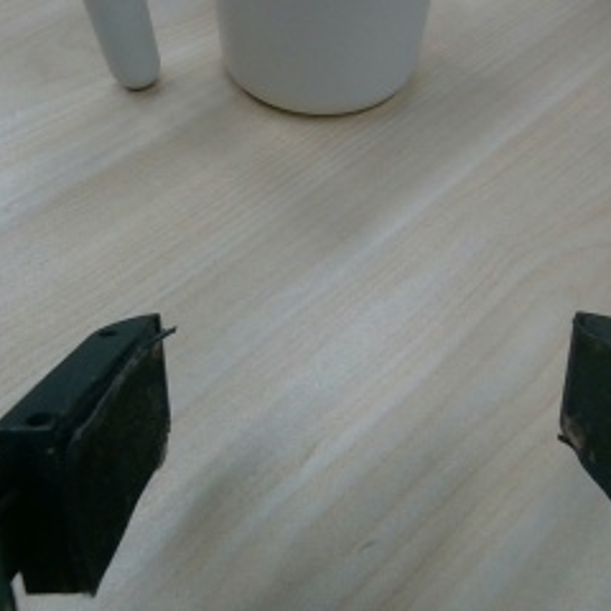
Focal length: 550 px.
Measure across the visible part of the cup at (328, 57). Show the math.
Actual size ~ 6.4 cm
Edges: (225, 57), (416, 57)
Size in pixels = 416 - 225 = 191 px
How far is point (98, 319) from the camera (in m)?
0.141
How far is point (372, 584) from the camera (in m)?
0.110
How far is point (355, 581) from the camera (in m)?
0.110
